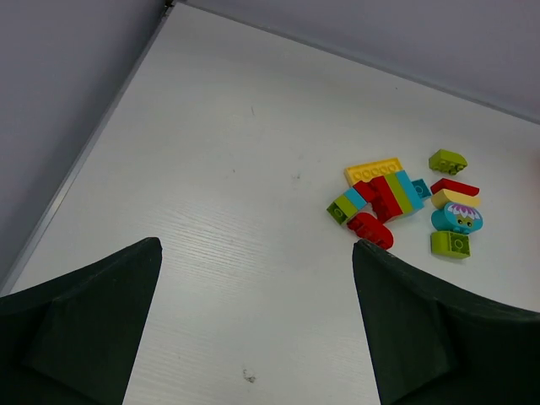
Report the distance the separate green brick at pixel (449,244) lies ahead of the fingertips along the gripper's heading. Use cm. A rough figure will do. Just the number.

17

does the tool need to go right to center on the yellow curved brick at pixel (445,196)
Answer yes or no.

Yes

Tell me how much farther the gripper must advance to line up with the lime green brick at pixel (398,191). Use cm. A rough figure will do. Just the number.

24

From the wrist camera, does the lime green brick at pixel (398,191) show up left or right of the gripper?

right

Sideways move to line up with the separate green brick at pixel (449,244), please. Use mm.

right: 263

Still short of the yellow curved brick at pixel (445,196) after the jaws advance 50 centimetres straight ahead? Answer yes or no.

No

